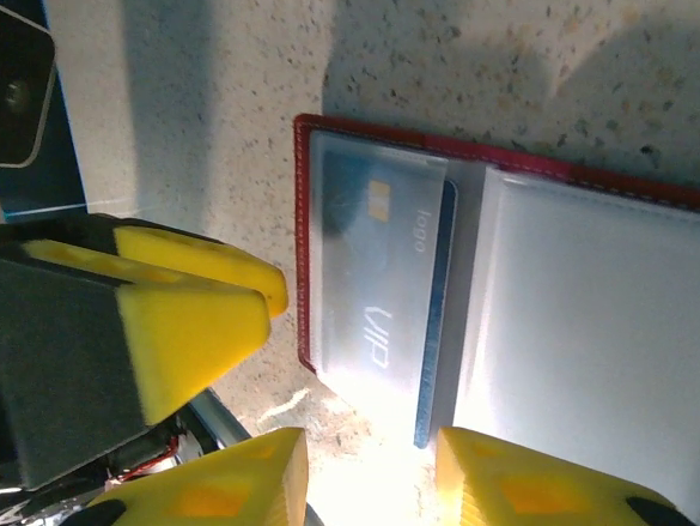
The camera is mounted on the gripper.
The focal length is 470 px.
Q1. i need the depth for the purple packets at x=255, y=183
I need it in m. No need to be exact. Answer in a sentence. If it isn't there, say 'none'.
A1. none

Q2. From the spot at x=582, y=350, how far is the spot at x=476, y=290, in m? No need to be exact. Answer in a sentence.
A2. A string stretched from the spot at x=582, y=350 to the spot at x=476, y=290 would measure 0.03 m.

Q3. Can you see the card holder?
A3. yes

